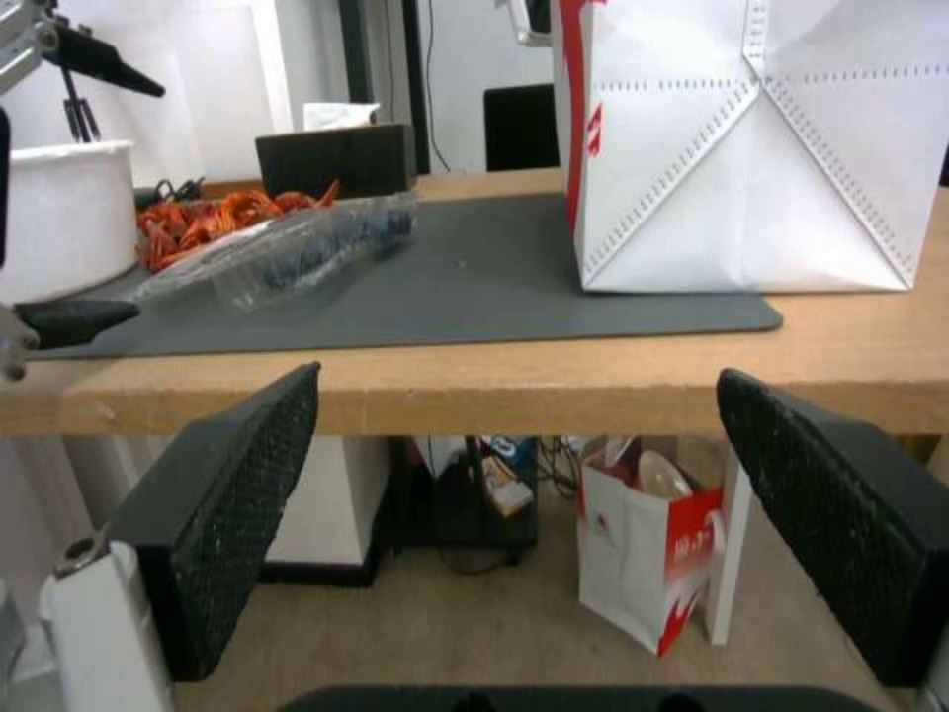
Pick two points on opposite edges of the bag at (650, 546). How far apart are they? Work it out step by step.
Actual size ≈ 29.8 cm
Endpoints: (578, 546), (723, 546)
Apparent size = 723 − 578 = 145 px
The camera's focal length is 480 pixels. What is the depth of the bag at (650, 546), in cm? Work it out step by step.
Depth = focal length × actual size ÷ apparent size = 480 × 29.8 ÷ 145 = 98.6 cm
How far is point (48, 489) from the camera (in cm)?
103.0
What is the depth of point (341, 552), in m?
1.203
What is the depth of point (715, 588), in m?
1.000
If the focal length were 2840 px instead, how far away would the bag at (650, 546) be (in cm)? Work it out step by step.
Depth = focal length × actual size ÷ apparent size = 2840 × 29.8 ÷ 145 = 583.7 cm
